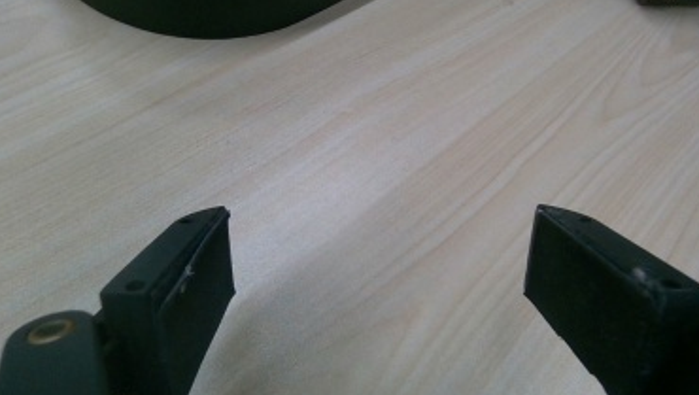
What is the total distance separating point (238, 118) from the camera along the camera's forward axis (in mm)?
159

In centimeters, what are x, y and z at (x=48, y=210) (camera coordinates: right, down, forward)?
(-9.8, 0.4, 13.0)

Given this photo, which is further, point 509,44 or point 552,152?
point 509,44

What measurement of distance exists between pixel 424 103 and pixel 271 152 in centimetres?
7.2

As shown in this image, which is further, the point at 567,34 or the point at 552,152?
the point at 567,34

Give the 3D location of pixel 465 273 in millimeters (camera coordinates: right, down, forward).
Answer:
(42, 27, 147)

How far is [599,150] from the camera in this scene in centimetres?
18.8

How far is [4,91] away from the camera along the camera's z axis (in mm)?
145

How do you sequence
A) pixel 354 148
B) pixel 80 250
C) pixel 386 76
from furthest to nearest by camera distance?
pixel 386 76
pixel 354 148
pixel 80 250

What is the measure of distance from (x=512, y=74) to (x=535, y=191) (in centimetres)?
6.4

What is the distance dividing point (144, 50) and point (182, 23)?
1.9cm

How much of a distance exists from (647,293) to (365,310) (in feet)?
0.28

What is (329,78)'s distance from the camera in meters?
0.18

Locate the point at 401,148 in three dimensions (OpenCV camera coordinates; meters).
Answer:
(0.021, -0.020, 0.167)

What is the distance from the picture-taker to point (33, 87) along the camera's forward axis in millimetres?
148

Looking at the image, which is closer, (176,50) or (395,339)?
(395,339)

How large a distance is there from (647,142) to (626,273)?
0.538 feet

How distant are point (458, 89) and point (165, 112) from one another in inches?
4.93

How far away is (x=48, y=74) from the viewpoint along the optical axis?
15.2cm

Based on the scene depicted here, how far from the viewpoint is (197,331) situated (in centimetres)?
7.8

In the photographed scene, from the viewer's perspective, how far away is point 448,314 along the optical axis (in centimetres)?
13.9

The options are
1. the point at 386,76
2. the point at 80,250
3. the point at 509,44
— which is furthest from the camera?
the point at 509,44

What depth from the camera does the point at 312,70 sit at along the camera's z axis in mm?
178
